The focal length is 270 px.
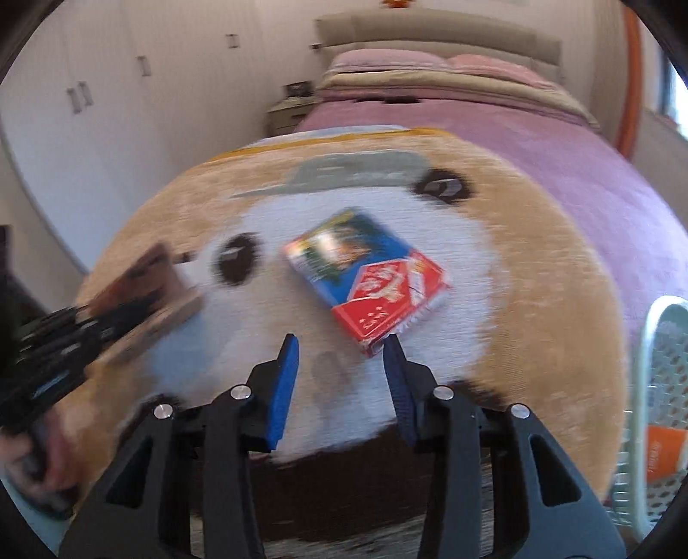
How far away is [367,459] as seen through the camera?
10.0 centimetres

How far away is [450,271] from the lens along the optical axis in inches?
6.03

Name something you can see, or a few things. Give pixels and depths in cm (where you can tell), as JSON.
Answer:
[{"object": "blue-and-red box", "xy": [370, 284], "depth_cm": 13.8}, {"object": "white mesh basket", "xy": [658, 344]}]

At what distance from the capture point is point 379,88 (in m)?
1.107

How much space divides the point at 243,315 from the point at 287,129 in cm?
205.7

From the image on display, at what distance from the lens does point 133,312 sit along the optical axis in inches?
4.80

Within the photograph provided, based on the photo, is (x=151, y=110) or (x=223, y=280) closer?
(x=223, y=280)

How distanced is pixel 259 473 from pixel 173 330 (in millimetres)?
119

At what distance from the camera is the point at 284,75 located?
1722mm

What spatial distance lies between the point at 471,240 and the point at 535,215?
7.0 cm

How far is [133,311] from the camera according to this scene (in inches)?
4.81

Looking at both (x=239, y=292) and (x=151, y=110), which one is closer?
(x=239, y=292)

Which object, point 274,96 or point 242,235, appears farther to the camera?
point 274,96

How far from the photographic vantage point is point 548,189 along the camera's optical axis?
19.50 inches

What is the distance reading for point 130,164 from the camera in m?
0.757

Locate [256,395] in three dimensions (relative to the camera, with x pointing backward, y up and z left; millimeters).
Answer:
(-76, -37, 28)

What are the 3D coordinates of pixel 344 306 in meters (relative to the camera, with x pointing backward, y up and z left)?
(-0.135, -0.014, -0.001)

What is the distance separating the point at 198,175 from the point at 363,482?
1.265ft
